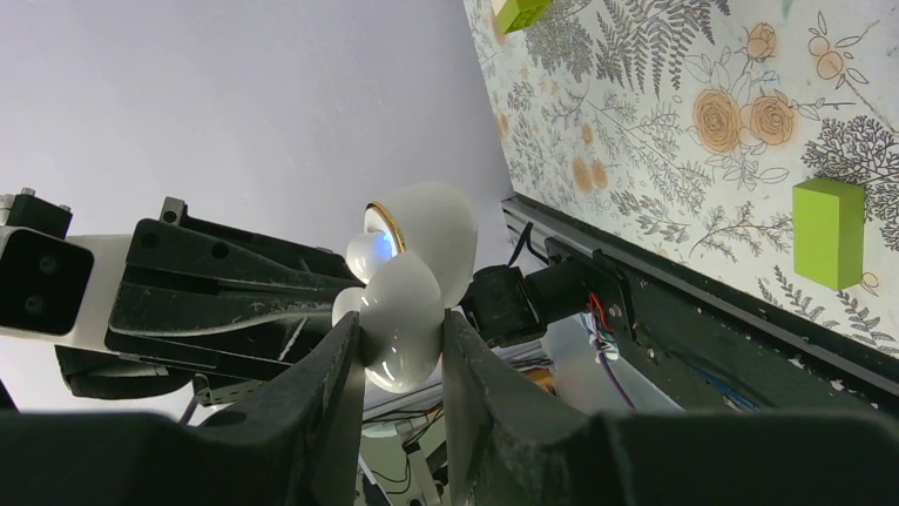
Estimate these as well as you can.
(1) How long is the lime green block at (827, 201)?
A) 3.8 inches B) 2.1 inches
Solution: B
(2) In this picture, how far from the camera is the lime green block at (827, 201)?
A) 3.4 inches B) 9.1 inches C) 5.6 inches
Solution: B
